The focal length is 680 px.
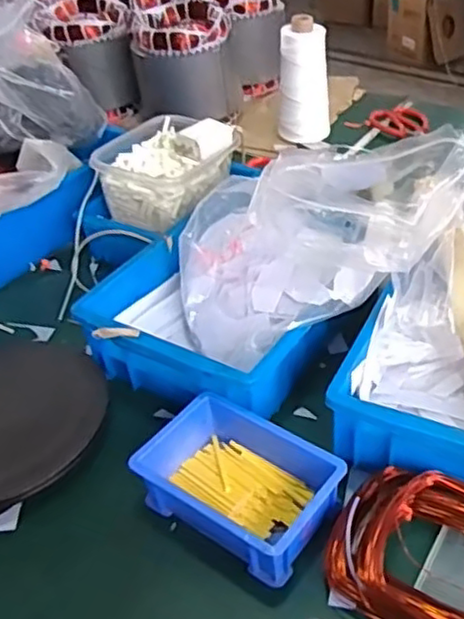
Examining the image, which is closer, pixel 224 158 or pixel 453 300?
pixel 453 300

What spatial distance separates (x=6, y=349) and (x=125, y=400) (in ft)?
0.538

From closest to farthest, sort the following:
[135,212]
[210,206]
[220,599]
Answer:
[220,599] < [210,206] < [135,212]

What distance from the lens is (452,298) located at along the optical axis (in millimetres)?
570

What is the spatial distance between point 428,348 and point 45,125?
0.514 meters

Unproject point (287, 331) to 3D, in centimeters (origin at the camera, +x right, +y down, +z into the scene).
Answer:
(4.9, 1.9, 57.8)

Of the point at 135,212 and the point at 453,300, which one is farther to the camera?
the point at 135,212

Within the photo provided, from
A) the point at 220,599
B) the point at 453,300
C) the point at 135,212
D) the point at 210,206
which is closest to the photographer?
the point at 220,599

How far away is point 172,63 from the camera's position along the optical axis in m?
1.055

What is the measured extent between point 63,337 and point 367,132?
60.6 cm

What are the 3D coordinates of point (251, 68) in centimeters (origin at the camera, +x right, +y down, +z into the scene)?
(3.8, -41.4, 119.0)

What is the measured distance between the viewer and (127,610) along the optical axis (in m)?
0.516

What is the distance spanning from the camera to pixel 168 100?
110.2cm

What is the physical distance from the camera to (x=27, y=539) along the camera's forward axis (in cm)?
56.6

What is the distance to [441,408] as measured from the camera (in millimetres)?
527

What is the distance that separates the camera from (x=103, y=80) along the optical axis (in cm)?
114.5

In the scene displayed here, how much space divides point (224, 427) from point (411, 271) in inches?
8.67

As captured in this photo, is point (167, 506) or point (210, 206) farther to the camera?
point (210, 206)

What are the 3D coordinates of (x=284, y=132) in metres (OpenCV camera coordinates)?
(0.087, -0.278, 1.078)

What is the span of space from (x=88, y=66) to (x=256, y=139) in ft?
0.944

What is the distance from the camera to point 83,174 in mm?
831

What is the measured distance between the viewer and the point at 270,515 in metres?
0.525

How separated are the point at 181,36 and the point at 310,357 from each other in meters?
0.591
